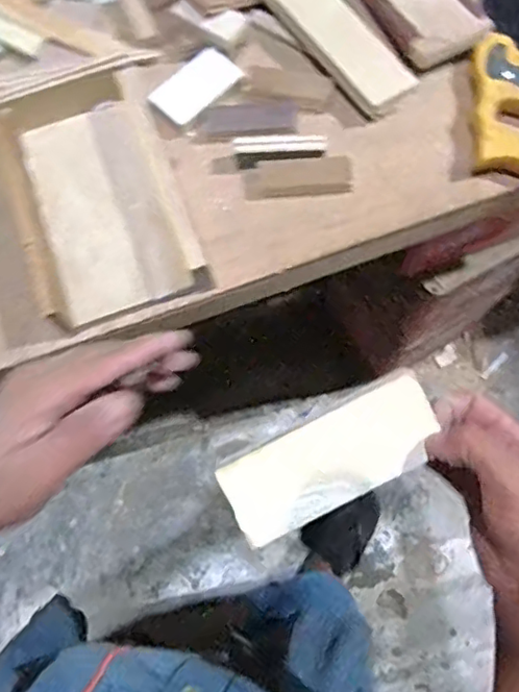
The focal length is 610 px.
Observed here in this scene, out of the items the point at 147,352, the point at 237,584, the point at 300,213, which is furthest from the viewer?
the point at 237,584

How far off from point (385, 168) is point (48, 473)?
39.0 cm

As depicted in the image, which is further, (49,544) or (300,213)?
(49,544)

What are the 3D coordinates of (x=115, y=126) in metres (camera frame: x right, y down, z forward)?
(-0.129, -0.196, 0.534)

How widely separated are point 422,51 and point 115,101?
27.3 centimetres

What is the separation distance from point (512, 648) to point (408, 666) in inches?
35.70

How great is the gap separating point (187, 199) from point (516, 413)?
0.986m

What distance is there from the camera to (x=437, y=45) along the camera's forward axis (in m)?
0.523

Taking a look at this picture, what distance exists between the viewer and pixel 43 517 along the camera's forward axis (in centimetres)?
120.1

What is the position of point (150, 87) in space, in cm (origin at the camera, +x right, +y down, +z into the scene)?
(-10.0, -23.8, 55.0)

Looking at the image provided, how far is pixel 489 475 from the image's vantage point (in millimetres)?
327

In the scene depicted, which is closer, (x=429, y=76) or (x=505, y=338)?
(x=429, y=76)

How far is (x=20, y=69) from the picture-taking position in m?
0.565

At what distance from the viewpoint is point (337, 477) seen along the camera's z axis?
36.0cm

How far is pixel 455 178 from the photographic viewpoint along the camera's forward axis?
1.724 ft

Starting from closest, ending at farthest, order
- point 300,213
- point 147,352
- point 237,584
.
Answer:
1. point 147,352
2. point 300,213
3. point 237,584

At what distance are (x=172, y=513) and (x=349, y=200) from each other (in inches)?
33.67

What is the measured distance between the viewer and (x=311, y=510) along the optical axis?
1.178ft

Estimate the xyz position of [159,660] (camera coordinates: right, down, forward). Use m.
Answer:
(-0.056, 0.176, 0.343)

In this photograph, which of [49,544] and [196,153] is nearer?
[196,153]

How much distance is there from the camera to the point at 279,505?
35.8 centimetres

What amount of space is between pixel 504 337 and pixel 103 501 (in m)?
0.886

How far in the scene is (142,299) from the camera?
0.494 metres
